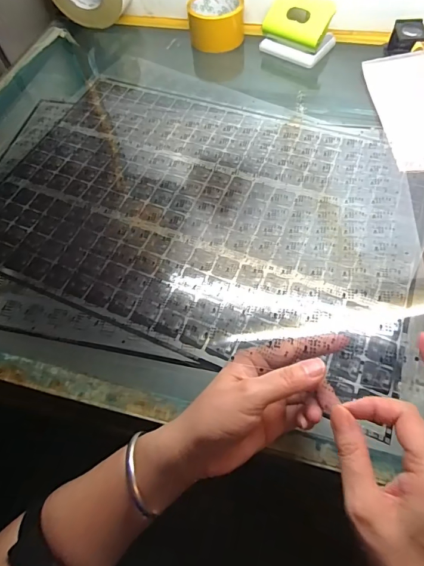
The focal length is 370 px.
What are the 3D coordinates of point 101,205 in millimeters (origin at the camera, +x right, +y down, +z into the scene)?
(-136, -96, 448)

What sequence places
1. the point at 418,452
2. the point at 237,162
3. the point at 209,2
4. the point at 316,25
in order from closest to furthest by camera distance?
the point at 418,452 → the point at 237,162 → the point at 316,25 → the point at 209,2

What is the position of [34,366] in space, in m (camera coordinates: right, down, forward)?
(-0.168, 0.077, 0.369)

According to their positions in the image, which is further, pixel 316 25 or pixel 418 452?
pixel 316 25

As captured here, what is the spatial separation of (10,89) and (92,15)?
0.20m

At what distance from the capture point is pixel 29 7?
0.84 metres

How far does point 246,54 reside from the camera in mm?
626

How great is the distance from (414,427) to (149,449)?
7.23 inches

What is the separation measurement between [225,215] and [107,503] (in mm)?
286

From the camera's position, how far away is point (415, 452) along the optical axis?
242 millimetres

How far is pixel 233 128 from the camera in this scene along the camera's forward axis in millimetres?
491

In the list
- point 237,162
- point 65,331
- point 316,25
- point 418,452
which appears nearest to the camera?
point 418,452

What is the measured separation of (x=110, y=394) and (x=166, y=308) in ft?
0.30

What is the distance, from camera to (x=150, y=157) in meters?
0.47

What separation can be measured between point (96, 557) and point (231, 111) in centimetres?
50.2

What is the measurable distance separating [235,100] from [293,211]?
0.759 ft

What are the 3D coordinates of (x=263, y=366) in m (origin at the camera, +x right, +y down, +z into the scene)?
(0.041, 0.063, 0.302)

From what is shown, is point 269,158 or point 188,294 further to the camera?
point 269,158

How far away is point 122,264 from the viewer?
0.41 metres

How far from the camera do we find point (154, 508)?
1.006 ft

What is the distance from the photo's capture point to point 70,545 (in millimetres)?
302

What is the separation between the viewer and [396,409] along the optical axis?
0.26m

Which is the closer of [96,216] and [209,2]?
[96,216]
